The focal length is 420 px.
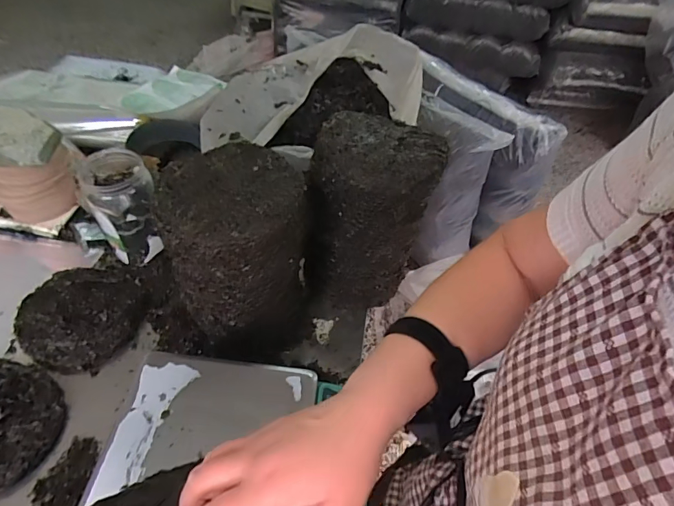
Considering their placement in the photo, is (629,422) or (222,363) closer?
(629,422)

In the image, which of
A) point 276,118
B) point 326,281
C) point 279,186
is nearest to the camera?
point 279,186

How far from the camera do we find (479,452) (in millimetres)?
250

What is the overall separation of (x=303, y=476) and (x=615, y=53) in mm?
2812

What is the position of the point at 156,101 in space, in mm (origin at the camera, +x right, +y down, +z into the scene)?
(-539, -454, 1260)

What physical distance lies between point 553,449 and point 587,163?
2.544 meters

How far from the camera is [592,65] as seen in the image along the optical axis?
2.269m

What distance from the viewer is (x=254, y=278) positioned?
0.608 m

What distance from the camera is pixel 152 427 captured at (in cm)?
49.6

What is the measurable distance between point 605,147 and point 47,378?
2771 mm

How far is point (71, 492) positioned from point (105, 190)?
0.471 m

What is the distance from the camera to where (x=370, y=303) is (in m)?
0.839

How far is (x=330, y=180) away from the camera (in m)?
0.639

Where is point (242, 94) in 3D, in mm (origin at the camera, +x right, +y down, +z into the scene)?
(-239, -401, 1063)

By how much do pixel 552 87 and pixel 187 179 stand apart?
7.980 ft

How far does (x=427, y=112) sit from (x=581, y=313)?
1.002 m

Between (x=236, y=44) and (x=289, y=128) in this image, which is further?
(x=236, y=44)

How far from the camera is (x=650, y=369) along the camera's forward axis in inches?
6.44

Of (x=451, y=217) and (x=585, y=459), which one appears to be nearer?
(x=585, y=459)

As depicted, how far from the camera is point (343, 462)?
0.985ft

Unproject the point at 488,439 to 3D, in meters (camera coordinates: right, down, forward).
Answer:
(0.087, 0.108, 0.243)

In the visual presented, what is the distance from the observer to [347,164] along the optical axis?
0.626 metres

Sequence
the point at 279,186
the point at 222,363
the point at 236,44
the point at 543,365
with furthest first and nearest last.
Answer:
the point at 236,44, the point at 279,186, the point at 222,363, the point at 543,365
